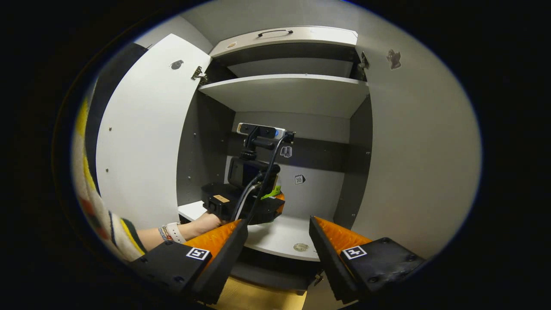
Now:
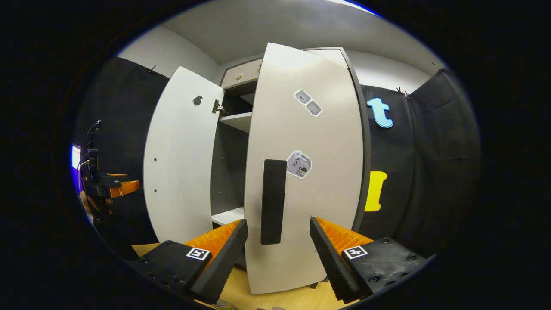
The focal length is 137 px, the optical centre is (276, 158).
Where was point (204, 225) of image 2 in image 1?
[169, 218]
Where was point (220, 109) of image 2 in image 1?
[201, 76]
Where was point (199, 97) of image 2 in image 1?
[180, 61]
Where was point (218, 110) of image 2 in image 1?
[199, 77]
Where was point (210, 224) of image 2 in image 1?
[177, 218]
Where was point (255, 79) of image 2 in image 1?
[249, 46]
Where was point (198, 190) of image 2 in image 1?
[161, 173]
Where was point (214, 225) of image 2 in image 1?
[181, 219]
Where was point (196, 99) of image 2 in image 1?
[176, 63]
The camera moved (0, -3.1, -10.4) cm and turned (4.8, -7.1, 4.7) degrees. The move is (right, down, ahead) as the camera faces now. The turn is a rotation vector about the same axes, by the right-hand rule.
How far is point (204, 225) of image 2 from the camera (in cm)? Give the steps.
In image 1: (169, 218)
Lens distortion: too large to triangulate
Depth by eye ≈ 40.1 cm
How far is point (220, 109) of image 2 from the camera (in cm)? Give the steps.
In image 1: (201, 76)
Lens distortion: too large to triangulate
Depth by eye ≈ 47.0 cm
